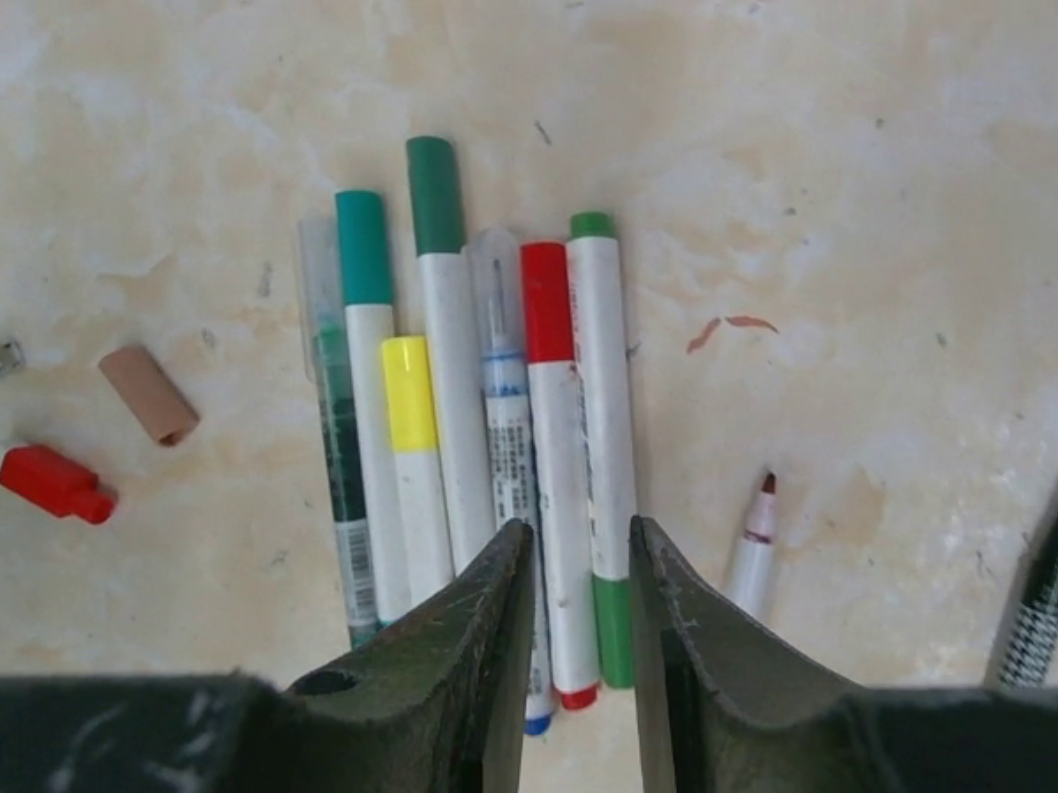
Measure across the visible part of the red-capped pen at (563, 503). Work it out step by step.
True size ~ 12.2 cm
Opposite edges: (542, 242), (580, 708)
Apparent size = sqrt((580 - 542)**2 + (708 - 242)**2) = 468 px
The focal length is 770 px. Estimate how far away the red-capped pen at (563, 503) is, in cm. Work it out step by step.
Depth = focal length * true size / apparent size = 770 * 12.2 / 468 = 20.1 cm
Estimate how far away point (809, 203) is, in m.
0.187
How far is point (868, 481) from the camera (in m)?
0.190
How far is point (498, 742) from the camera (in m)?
0.103
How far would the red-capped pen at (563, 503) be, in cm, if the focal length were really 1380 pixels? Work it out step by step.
Depth = focal length * true size / apparent size = 1380 * 12.2 / 468 = 36.0 cm
